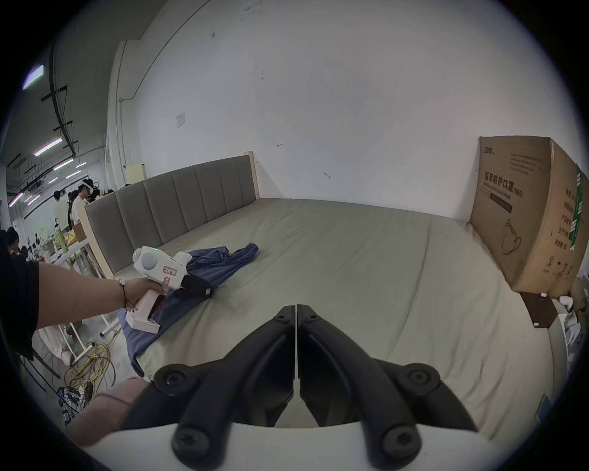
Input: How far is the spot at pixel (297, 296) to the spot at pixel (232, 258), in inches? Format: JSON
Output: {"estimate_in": 10.1}
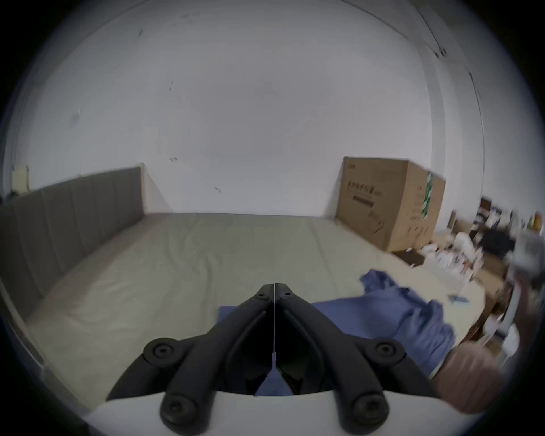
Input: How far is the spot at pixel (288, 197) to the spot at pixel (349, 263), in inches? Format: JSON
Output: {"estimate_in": 26.9}
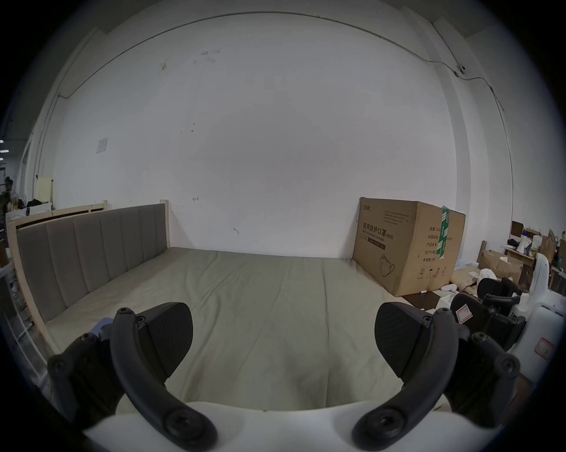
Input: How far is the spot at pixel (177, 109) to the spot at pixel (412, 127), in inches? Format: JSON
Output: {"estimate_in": 84.2}
